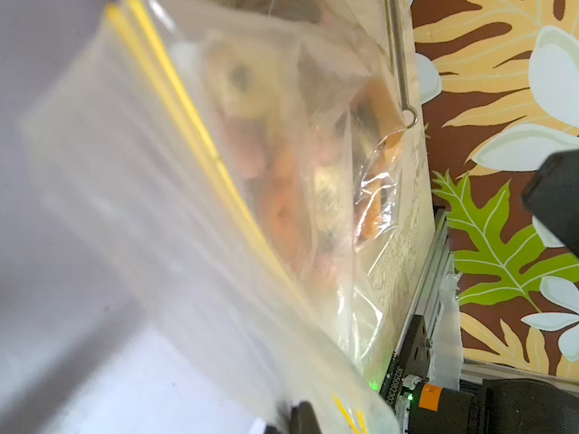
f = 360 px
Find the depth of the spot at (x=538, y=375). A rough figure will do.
23 inches.
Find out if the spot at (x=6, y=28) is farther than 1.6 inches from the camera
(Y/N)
Y.
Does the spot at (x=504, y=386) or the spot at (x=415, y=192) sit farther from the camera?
The spot at (x=415, y=192).
